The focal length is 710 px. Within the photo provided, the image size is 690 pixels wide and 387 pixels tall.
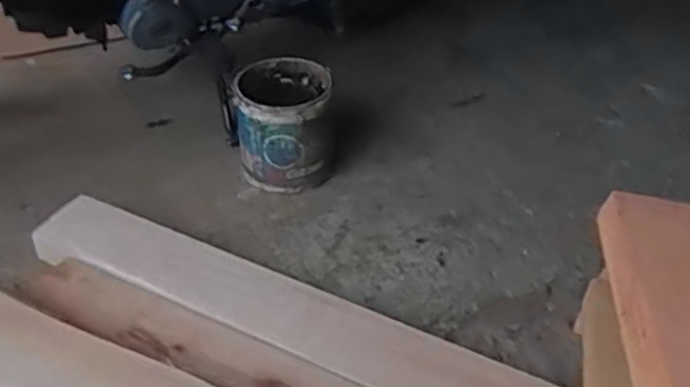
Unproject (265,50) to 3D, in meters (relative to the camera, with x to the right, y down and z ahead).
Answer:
(-0.172, -0.309, 1.529)

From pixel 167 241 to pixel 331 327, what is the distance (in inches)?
11.06

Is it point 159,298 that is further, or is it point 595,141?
point 595,141

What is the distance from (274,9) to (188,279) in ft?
2.108

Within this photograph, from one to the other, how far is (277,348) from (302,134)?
0.408 m

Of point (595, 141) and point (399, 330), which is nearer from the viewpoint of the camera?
point (399, 330)

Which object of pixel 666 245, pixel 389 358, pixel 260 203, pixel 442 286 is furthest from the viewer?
pixel 260 203

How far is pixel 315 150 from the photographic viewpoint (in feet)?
4.151

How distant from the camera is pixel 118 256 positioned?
1.071 metres

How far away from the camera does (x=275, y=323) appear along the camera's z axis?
1.015 metres

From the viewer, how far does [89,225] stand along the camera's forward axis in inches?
43.42

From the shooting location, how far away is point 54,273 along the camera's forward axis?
109.4 cm

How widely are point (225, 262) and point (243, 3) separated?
0.564 meters

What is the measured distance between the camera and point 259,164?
4.192 feet

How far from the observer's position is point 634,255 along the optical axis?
0.748m

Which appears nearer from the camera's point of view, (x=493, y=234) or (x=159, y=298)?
(x=159, y=298)

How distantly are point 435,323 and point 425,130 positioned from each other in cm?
45.1

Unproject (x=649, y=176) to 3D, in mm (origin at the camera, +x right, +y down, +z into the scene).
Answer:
(606, -35, 1408)

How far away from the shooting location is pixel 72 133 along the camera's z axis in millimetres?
1457

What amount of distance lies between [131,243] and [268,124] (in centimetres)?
30.9

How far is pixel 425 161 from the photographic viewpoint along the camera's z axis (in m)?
1.359

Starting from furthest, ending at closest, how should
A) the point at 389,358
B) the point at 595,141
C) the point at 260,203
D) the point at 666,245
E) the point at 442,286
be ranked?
the point at 595,141
the point at 260,203
the point at 442,286
the point at 389,358
the point at 666,245

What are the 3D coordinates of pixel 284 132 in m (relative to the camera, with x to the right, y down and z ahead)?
(-0.106, -0.106, 1.234)
